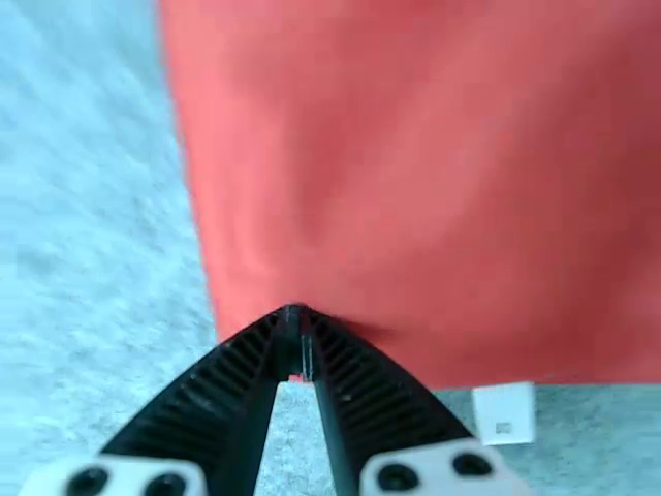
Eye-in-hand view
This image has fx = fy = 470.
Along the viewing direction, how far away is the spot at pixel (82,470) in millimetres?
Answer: about 72 mm
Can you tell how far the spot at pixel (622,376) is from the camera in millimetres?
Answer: about 148 mm
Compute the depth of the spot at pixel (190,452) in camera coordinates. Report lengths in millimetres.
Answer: about 81 mm
